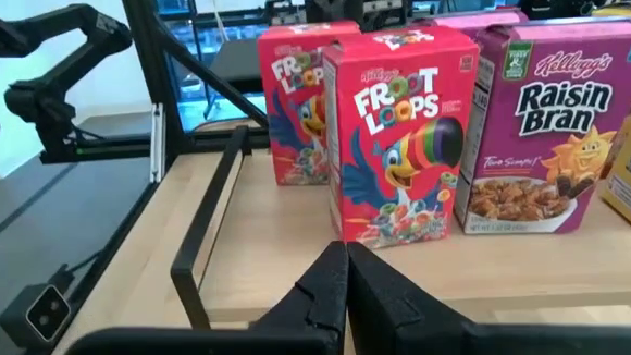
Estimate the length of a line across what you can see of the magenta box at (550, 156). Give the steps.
Actual size ≈ 12.8 cm
Endpoints: (541, 233), (568, 21)
Size in the image = √((568 − 541)² + (233 − 21)²) = 214 px
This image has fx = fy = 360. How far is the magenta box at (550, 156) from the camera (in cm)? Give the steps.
Depth = focal length × actual size ÷ size in the image = 360 × 12.8 ÷ 214 = 21.5 cm
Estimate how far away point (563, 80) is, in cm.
18.4
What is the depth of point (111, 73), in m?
3.276
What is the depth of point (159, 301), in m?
0.407
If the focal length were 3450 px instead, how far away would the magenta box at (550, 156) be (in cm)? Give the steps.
Depth = focal length × actual size ÷ size in the image = 3450 × 12.8 ÷ 214 = 206.4 cm
